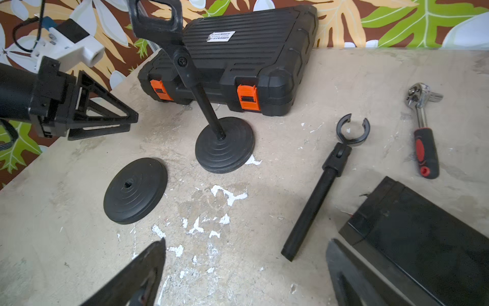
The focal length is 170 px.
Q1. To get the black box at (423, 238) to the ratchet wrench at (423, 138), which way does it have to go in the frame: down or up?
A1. Up

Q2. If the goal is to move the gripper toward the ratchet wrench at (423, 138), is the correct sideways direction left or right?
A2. Right

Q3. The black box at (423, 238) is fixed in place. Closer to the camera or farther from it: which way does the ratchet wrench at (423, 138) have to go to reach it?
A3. Closer

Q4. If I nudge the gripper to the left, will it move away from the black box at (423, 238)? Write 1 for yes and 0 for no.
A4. 1

